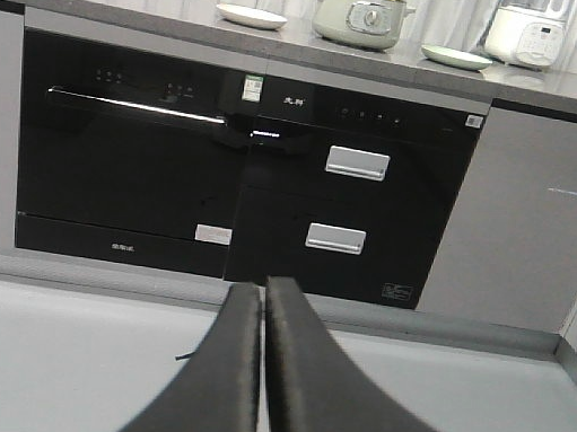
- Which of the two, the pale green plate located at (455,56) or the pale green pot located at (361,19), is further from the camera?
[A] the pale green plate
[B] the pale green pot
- A
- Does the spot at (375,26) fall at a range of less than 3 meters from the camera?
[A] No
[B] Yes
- B
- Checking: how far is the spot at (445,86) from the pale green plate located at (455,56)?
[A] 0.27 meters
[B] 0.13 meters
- A
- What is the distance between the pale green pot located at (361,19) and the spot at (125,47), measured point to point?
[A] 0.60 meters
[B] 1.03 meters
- A
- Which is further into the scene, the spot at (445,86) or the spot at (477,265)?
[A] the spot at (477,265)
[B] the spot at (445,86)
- A
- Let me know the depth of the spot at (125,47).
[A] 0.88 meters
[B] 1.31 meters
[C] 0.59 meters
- B
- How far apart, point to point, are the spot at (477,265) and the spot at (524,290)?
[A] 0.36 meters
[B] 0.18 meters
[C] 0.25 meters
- B
